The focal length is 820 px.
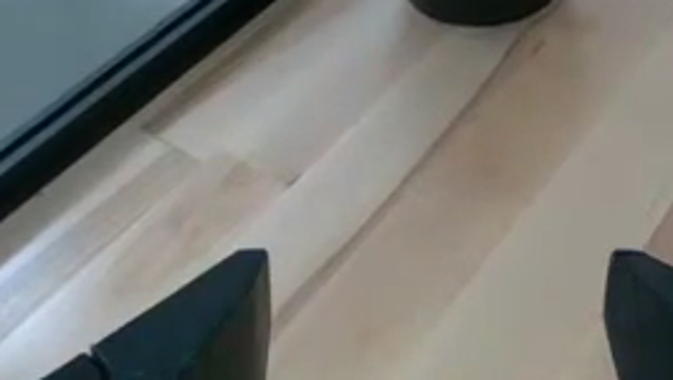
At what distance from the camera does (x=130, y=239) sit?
33.6cm

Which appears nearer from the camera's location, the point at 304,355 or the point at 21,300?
the point at 304,355

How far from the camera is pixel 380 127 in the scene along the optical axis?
1.160 feet

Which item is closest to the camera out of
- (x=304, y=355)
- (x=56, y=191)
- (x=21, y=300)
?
(x=304, y=355)

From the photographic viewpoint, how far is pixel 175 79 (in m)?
0.400

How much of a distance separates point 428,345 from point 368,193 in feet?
0.244

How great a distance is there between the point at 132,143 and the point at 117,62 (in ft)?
0.138

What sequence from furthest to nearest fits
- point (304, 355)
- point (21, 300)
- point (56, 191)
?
point (56, 191) → point (21, 300) → point (304, 355)

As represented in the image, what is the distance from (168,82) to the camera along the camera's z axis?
1.302 feet

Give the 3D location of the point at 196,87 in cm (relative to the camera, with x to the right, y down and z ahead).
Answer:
(-6.7, -5.0, 39.5)

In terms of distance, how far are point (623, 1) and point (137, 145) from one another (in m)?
0.237

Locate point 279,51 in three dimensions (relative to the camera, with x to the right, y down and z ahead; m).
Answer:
(-0.028, -0.068, 0.402)

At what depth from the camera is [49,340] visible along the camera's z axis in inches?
12.21

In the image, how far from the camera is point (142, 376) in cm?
7.2

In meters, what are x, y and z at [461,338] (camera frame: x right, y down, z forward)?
(0.042, 0.050, 0.279)

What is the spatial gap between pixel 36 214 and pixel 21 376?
80mm

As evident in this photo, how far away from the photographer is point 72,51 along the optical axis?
1.975 meters

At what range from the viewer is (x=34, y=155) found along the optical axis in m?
0.361

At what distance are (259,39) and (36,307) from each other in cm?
16.9

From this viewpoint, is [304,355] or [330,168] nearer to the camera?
[304,355]

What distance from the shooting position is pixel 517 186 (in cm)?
31.8

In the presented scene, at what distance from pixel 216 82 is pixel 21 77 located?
1701mm
